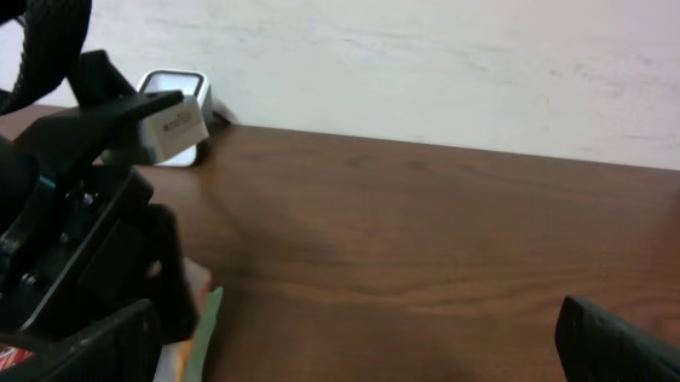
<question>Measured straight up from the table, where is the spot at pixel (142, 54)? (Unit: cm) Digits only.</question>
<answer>9.3</answer>
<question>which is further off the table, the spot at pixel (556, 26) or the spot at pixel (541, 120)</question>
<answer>spot at pixel (556, 26)</answer>
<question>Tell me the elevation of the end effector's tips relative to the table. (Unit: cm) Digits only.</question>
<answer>16.2</answer>
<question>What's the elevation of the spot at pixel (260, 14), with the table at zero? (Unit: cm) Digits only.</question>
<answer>16.0</answer>
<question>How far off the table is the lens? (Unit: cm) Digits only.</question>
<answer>24.1</answer>
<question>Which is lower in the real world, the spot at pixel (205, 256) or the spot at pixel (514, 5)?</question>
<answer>spot at pixel (205, 256)</answer>
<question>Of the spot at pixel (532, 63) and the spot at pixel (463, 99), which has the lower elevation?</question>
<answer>spot at pixel (463, 99)</answer>
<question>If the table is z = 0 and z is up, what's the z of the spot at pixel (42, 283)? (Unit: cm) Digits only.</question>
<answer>14.4</answer>
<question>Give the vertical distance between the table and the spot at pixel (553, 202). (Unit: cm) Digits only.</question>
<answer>0.0</answer>
